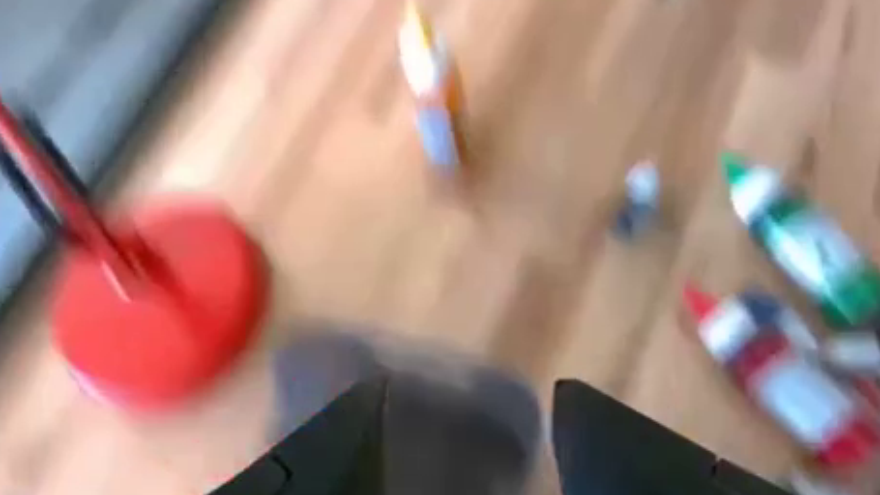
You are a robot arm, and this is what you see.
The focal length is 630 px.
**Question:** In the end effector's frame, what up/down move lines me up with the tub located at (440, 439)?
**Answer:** down: 14.4 cm

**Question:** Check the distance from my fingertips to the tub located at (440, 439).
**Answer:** 26.1 cm

